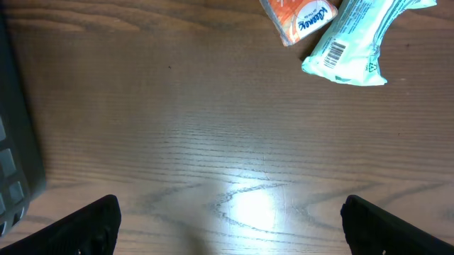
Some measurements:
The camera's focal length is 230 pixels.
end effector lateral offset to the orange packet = Right by 0.064m
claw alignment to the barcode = Right by 0.102m, then up by 0.046m
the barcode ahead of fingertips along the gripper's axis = 0.157m
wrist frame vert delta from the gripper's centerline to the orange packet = Up by 0.072m
